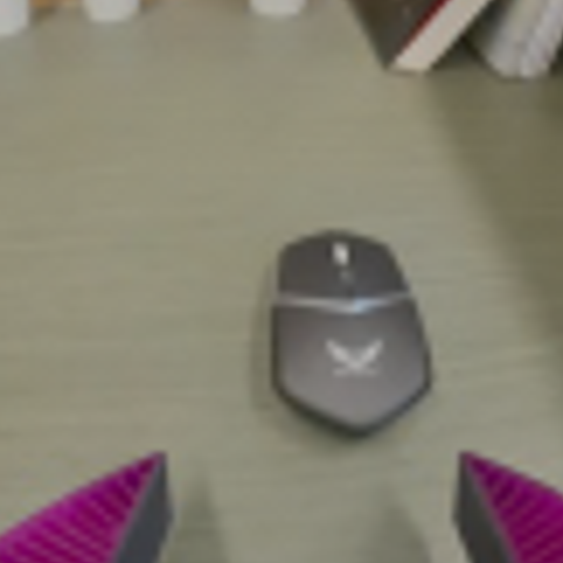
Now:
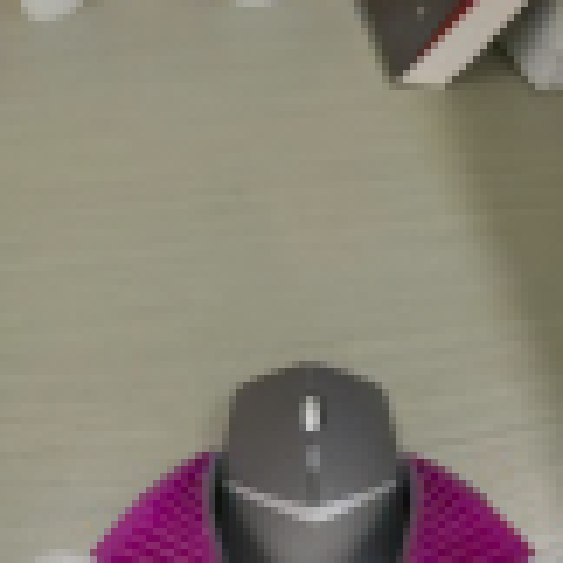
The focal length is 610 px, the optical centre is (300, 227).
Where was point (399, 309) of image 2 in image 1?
[391, 201]
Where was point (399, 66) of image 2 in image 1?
[390, 55]
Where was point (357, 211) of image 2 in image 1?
[359, 144]
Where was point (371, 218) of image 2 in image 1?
[369, 148]
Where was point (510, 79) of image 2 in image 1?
[479, 69]
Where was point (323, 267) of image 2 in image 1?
[333, 175]
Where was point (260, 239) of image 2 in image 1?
[286, 158]
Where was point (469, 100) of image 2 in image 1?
[447, 85]
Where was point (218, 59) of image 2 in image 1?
[250, 51]
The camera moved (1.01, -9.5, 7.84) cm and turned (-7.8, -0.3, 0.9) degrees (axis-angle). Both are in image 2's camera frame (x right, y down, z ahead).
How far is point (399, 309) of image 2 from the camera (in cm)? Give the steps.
Match in image 1: (391, 201)
Lens distortion: small
Without the rotation = (391, 201) rotated by (7.8, 0.3, -0.9) degrees = (395, 115)
Parallax in y = 115 - 309 = -194 px
Pixels from centre = 115 - 227 = -112 px
Depth = (focal length · move down - pixels from centre · move ahead) / parallax = (610 · (-9.5) - (-112) · 7.84) / (-194) = (-5795 - (-878.08)) / (-194) = -4916.92 / (-194) = 25.3 cm
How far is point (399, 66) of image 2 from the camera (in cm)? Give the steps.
Match in image 1: (390, 55)
Lens distortion: too large to triangulate
Depth by eye ≈ 34.1 cm
